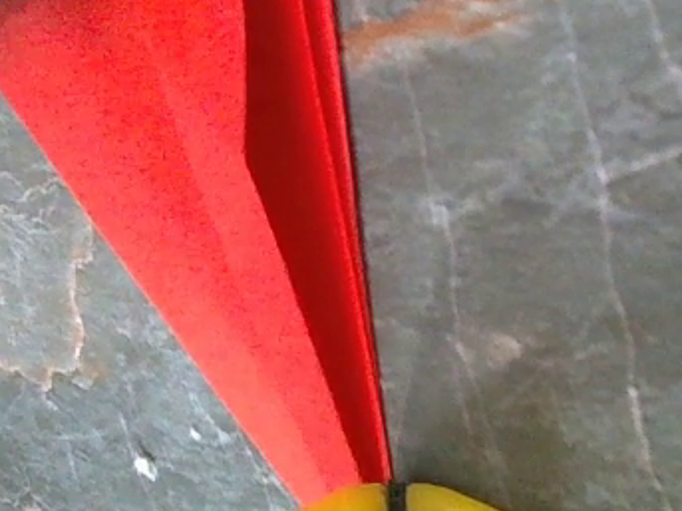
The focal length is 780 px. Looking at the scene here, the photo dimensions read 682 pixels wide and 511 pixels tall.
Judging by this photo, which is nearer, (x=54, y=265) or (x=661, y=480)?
(x=661, y=480)

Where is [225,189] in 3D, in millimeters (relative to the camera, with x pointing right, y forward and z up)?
(-15, 103, 9)

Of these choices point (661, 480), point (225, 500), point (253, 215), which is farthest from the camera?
point (225, 500)

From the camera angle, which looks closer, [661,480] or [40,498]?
[661,480]

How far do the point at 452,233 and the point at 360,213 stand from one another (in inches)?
0.50

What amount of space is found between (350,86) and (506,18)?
2.1 cm

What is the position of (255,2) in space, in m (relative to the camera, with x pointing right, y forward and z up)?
(-0.010, 0.091, 0.030)

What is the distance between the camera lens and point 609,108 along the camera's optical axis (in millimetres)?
67

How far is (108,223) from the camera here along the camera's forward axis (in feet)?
0.409

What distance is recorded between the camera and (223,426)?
11.8cm

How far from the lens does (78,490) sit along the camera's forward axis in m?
0.156

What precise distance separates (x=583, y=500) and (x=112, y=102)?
0.273 feet

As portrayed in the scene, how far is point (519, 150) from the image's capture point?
0.074 metres

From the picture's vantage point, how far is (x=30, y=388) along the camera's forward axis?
0.160 metres

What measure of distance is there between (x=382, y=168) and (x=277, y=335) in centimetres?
2.9

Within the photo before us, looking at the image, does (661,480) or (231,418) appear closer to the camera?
(661,480)

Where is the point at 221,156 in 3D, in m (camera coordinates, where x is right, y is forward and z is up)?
(-0.015, 0.102, 0.013)

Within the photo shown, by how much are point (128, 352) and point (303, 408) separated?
0.042m

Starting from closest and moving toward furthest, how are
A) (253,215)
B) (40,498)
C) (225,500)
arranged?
(253,215) → (225,500) → (40,498)

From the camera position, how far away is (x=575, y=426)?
7.7 cm

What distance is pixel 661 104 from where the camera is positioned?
0.064 metres

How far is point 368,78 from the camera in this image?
0.085m

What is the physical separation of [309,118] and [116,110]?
0.126 ft
